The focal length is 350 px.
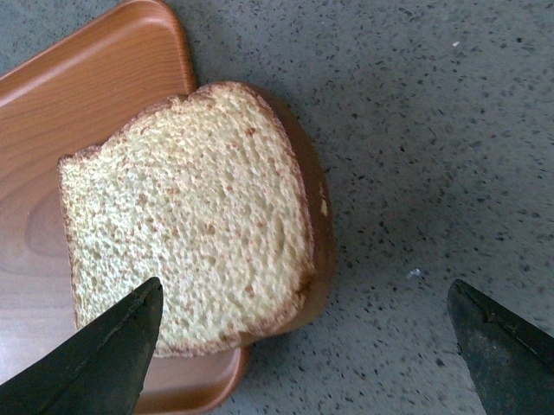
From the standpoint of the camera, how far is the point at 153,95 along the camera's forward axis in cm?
19.2

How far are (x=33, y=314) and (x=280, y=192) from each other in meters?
0.189

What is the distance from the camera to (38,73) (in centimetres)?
22.1

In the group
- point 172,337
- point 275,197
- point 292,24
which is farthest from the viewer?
point 292,24

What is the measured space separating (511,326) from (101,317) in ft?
0.308

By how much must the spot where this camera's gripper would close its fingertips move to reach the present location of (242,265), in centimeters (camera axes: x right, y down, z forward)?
(-2.1, -0.3, 2.7)

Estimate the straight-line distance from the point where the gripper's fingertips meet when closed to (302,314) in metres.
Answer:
0.024

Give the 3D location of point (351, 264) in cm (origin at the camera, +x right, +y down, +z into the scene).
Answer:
(3.2, 2.3, 15.0)

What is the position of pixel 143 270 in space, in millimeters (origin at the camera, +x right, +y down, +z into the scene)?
(-60, 26, 153)

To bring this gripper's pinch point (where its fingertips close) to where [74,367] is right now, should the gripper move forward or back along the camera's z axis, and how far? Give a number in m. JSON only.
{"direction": "back", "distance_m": 0.036}

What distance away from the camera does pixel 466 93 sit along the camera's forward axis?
13.9 cm

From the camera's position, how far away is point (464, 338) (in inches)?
3.63

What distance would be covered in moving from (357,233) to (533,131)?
0.252 ft

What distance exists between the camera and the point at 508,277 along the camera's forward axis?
0.130 metres

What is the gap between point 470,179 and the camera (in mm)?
137

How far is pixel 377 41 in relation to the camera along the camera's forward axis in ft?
0.503

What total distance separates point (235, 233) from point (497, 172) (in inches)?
4.12

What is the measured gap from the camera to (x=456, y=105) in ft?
0.460

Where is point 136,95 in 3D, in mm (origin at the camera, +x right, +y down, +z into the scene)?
(-81, -67, 197)

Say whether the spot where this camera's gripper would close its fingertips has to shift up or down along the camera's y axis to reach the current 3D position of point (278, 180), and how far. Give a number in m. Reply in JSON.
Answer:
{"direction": "up", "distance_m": 0.034}

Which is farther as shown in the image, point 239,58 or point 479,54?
point 239,58

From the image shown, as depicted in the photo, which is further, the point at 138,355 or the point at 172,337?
the point at 172,337

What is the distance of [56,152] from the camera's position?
21.5cm

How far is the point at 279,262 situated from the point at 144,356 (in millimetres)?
51

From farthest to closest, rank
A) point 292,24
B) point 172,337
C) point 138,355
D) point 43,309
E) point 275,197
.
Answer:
point 43,309 > point 292,24 > point 172,337 > point 275,197 > point 138,355

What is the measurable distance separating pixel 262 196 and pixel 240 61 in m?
0.090
